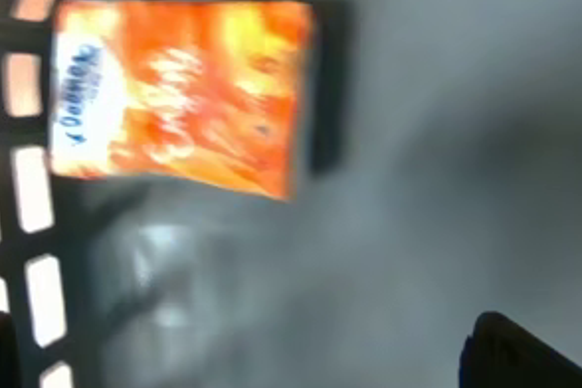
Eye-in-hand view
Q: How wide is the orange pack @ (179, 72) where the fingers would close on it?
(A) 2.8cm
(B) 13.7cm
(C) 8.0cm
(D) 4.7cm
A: (D)
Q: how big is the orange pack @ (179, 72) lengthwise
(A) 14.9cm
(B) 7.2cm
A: (B)
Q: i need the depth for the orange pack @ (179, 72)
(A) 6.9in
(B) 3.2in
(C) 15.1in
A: (A)
